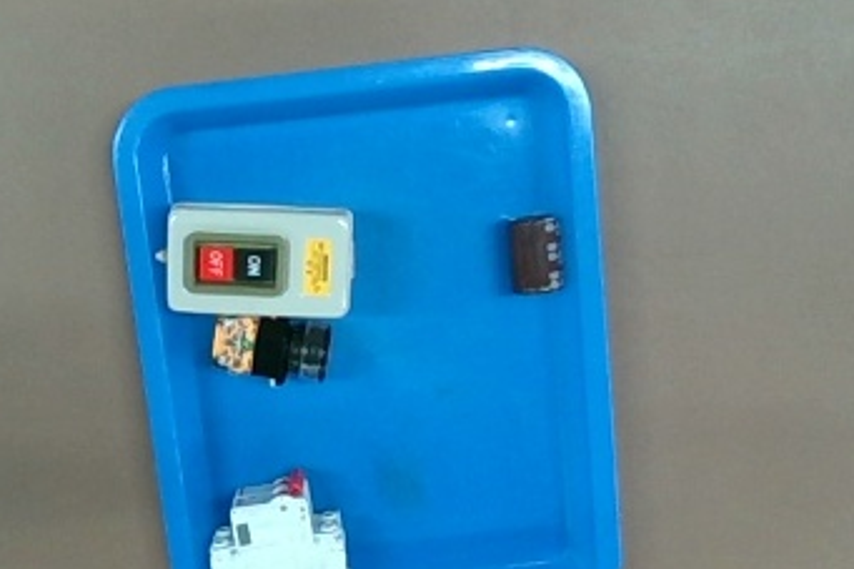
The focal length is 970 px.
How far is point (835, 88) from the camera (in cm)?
55.2
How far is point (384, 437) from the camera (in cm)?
58.6
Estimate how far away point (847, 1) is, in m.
0.544
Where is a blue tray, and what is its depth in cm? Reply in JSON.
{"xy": [454, 434], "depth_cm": 58.6}
